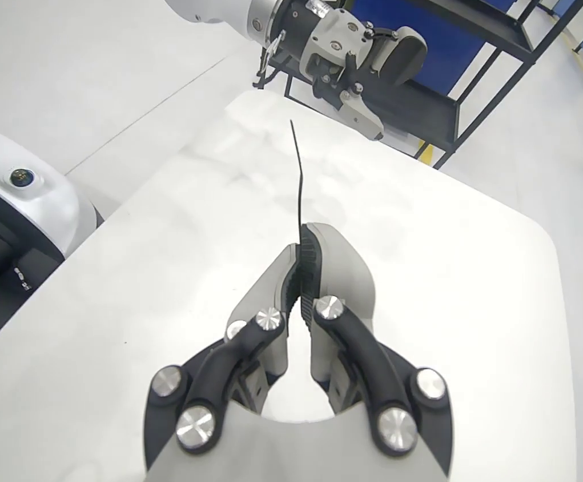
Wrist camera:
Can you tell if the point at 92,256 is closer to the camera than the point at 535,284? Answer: Yep.
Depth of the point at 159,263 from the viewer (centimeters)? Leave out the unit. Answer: 27.5
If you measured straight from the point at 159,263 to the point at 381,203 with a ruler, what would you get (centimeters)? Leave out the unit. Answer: 30.2
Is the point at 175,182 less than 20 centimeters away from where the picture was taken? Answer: Nope.
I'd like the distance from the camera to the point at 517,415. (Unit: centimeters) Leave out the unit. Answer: 28.0
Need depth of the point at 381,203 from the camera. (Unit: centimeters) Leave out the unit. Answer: 39.4
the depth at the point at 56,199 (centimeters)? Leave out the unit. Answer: 61.0
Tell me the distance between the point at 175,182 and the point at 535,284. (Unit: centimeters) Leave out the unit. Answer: 51.8
